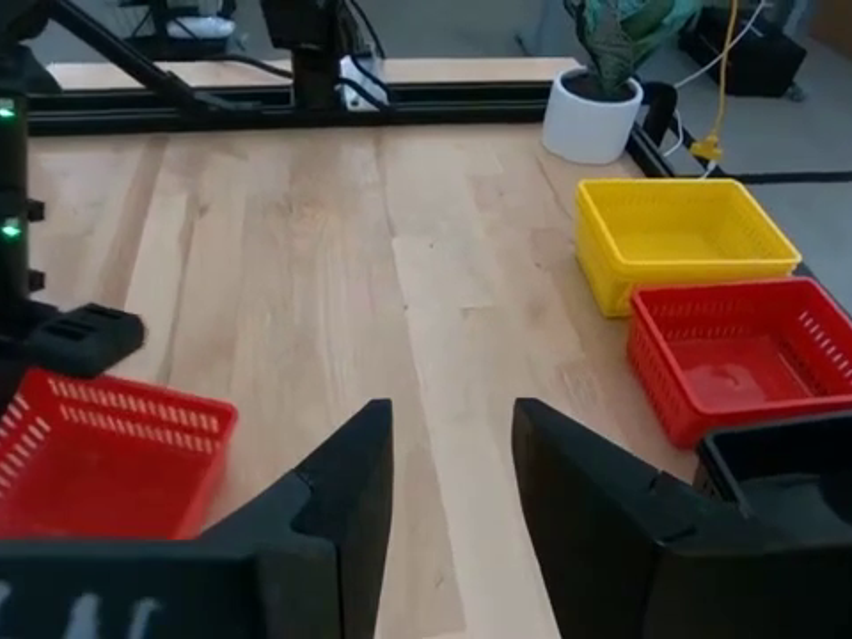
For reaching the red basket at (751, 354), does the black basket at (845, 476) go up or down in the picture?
up
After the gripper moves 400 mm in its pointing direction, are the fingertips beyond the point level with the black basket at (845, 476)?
yep
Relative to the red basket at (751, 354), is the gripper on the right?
nope
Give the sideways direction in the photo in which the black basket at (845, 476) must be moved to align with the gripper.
left
